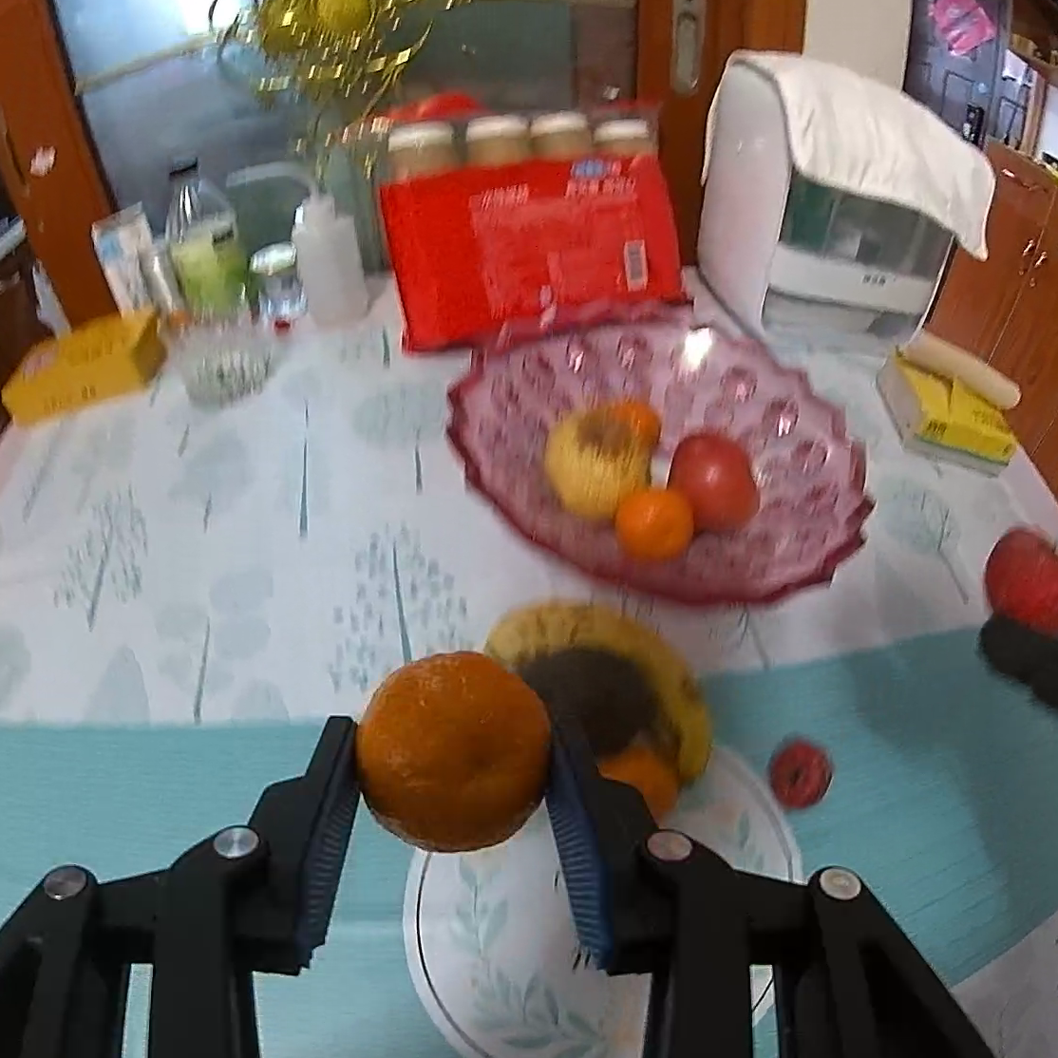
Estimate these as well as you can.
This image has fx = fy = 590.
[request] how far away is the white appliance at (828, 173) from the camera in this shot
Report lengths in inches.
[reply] The depth is 11.7 in.
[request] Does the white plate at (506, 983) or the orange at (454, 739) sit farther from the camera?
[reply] That would be the white plate.
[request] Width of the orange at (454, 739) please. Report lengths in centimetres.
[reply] Just about 3.6 cm.
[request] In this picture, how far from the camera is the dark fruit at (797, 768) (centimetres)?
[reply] Its depth is about 24.5 cm.
